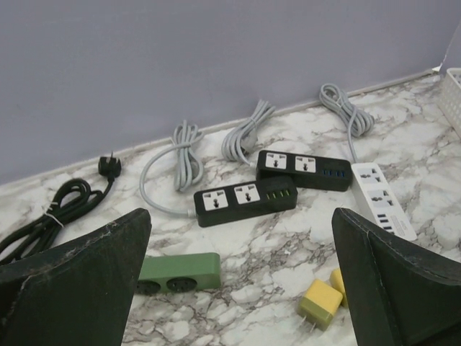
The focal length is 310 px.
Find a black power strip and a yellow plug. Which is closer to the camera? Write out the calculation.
Black power strip: at (323, 173), depth ≈ 51.3 cm
Yellow plug: at (319, 303), depth ≈ 36.8 cm
Compare the depths: 36.8 < 51.3
Closer: yellow plug
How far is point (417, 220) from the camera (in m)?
0.491
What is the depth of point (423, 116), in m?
0.694
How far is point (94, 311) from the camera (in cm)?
9.5
